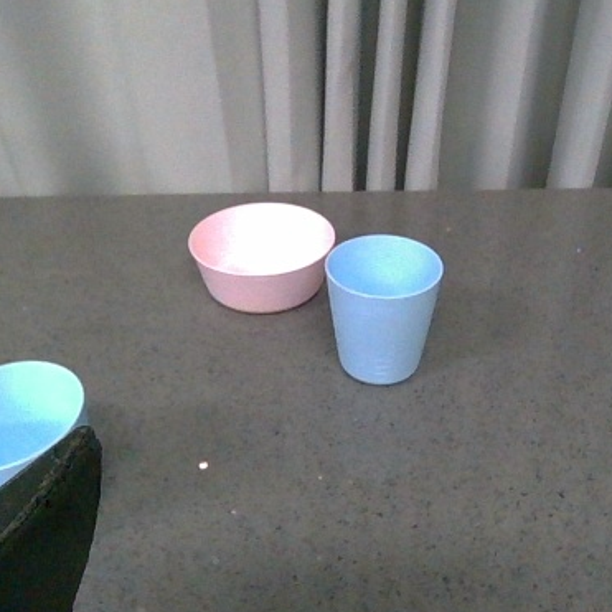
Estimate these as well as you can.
Q: Estimate how far the blue cup at (383,277) sits to the left or right of the gripper tips. (in inches) Leave out the unit. Count right as positive.
A: +1.5
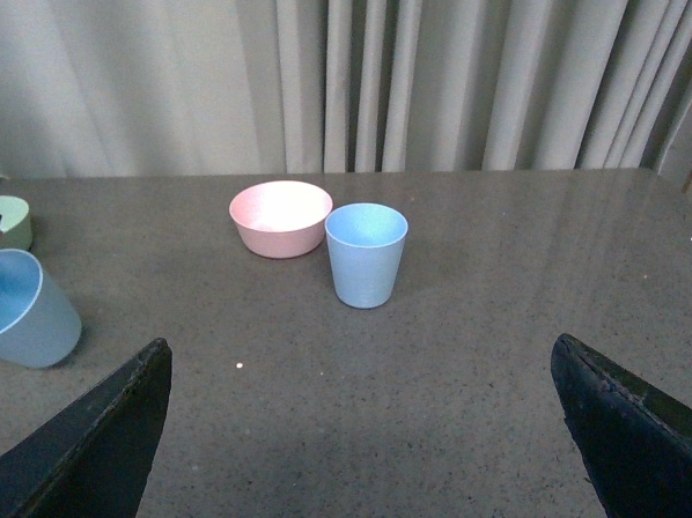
Q: Estimate how far the blue cup at (366,234) sits to the left or right of the gripper tips. (in inches) Leave out the unit. Count right as positive.
A: +1.4
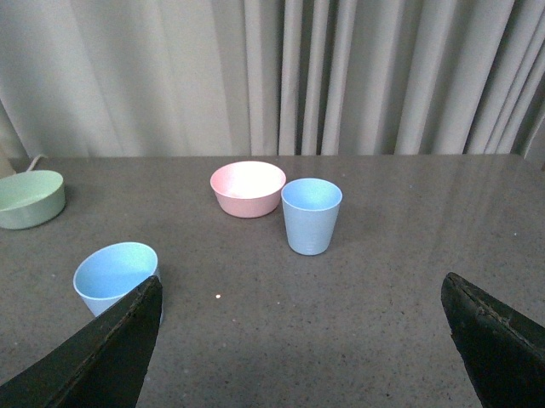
Q: Estimate how far the blue cup at (311,200) sits to the left or right of the gripper tips. (in inches) Leave out the unit. Positive means right.
A: +1.7
